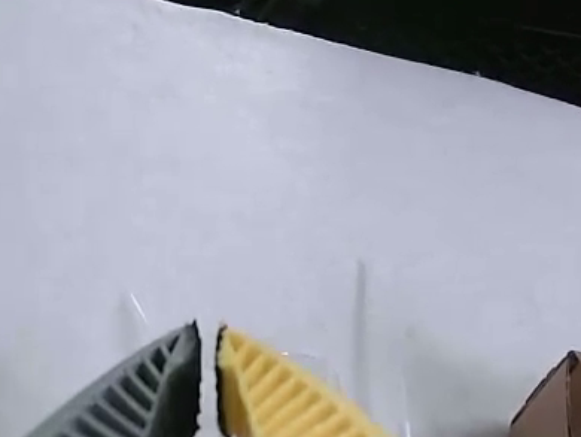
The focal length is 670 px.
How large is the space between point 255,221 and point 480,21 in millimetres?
430

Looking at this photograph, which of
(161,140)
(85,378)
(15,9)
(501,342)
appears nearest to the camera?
(85,378)

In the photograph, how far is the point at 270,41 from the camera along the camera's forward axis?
436mm

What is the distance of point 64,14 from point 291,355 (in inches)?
10.82

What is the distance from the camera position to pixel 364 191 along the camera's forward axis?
0.353m

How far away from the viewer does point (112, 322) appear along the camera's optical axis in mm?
272

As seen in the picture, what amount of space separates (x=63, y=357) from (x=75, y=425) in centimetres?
17.2

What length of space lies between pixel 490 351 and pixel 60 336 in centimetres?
18.1

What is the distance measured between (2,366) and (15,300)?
0.031 meters

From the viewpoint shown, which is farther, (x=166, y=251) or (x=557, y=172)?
(x=557, y=172)

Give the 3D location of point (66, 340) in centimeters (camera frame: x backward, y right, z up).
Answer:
(-26.3, -8.9, -4.8)

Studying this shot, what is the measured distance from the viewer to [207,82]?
0.396 metres

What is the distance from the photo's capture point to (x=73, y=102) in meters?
0.363

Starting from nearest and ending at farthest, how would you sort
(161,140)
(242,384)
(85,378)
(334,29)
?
(242,384)
(85,378)
(161,140)
(334,29)

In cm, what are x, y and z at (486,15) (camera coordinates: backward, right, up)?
(-65.1, 18.6, 19.3)

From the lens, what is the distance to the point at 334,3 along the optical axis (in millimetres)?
669

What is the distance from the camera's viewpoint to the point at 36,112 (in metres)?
0.352

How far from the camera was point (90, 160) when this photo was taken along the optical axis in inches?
13.17

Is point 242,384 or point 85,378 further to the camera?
point 85,378

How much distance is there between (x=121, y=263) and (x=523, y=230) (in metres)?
0.203

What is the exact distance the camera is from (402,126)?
39.7cm

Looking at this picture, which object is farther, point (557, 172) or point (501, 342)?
point (557, 172)

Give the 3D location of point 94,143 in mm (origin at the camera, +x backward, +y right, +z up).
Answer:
(-344, -102, 39)
